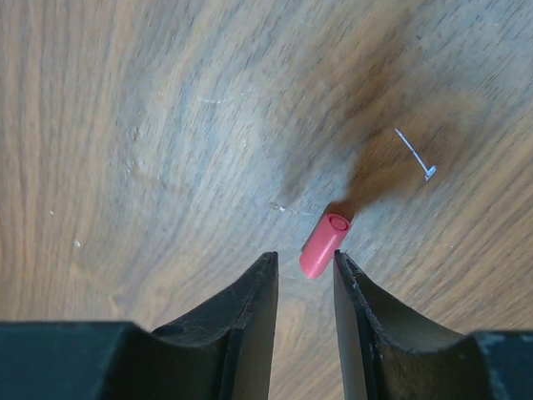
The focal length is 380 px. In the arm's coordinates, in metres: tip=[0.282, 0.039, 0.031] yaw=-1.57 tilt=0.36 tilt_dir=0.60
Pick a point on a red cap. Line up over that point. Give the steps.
Red cap: pixel (329, 234)
Spot straight below the gripper: (310, 243)
Gap right in the image ≈ 0.008 m
Gap up in the image ≈ 0.006 m
Image right, in the arm's axes = (cos(yaw), sin(yaw)) = (cos(-1.57), sin(-1.57)) = (0.001, -1.000)
Image up, in the arm's axes = (-sin(yaw), cos(yaw)) = (1.000, 0.001)
Move = gap right × image right + gap up × image up = 0.008 × (0.001, -1.000) + 0.006 × (1.000, 0.001) = (0.006, -0.008) m
Target = tip + move = (0.282, 0.039) + (0.006, -0.008) = (0.288, 0.031) m
Length of the move = √(0.006² + (-0.008)²) = 0.010 m
Already lined up (within 0.02 m)? 0.010 < 0.02, so yes
